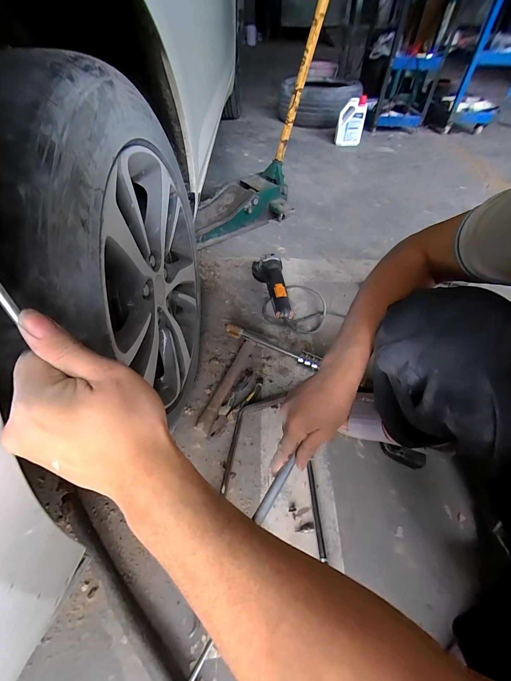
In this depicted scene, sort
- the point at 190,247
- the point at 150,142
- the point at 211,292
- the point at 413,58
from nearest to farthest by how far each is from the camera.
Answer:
1. the point at 150,142
2. the point at 190,247
3. the point at 211,292
4. the point at 413,58

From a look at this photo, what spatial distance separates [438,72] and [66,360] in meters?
2.482

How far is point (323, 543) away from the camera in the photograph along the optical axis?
0.510 metres

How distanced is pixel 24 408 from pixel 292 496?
0.538m

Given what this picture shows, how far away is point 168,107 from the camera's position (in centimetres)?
54.8

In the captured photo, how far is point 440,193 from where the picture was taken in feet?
4.724

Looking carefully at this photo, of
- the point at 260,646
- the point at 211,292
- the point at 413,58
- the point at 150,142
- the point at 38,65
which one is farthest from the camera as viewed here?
the point at 413,58

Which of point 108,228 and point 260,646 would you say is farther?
point 108,228

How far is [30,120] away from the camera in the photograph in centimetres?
22.4

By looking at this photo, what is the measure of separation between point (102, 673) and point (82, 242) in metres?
0.611

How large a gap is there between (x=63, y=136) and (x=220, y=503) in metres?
0.318

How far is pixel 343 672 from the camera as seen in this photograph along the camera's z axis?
0.126 m

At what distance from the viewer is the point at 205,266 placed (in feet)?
3.615

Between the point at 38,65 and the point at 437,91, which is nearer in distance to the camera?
the point at 38,65

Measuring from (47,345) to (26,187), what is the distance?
0.475 feet

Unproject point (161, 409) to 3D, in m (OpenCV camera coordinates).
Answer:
(-0.063, 0.046, 0.189)

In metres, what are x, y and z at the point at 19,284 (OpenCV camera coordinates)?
(-0.184, -0.044, 0.220)

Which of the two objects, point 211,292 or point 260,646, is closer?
point 260,646

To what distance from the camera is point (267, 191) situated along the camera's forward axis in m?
1.333

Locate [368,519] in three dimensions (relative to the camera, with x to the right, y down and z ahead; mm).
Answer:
(215, 342, 540)

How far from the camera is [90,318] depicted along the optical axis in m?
0.279

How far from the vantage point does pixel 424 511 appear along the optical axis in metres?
0.539

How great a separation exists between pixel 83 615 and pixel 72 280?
55.3 centimetres
